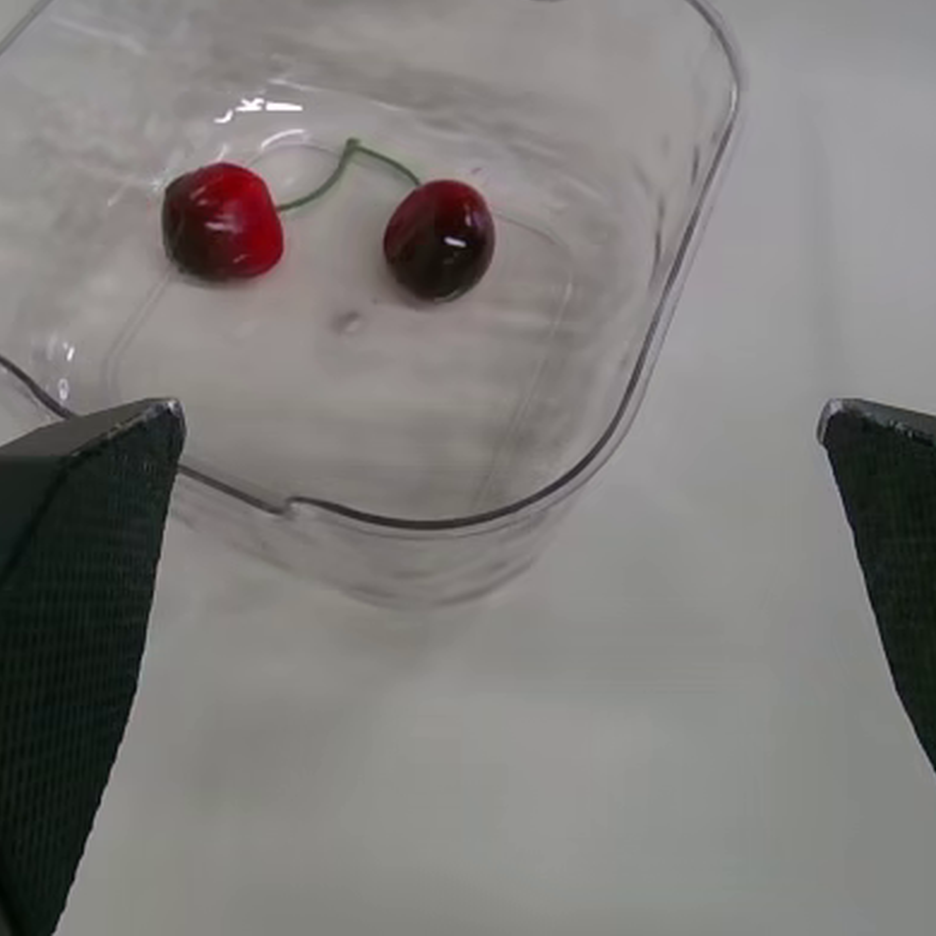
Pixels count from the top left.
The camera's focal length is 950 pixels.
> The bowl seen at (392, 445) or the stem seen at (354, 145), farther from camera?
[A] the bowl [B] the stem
B
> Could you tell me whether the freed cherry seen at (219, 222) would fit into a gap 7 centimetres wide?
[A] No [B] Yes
B
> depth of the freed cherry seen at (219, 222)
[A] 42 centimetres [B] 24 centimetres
B
